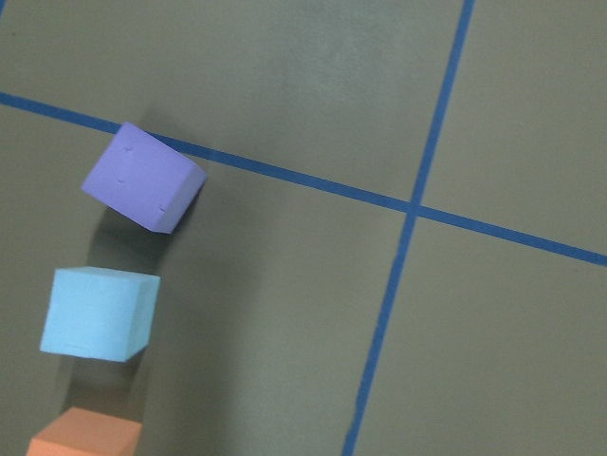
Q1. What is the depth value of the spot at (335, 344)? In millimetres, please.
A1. 387

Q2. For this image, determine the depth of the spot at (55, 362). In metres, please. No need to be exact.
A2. 0.37

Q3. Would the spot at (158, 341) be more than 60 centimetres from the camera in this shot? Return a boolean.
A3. False

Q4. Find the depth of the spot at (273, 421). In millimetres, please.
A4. 381

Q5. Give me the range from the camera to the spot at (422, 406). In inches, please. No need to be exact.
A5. 15

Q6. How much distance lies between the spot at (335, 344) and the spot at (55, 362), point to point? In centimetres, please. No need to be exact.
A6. 24

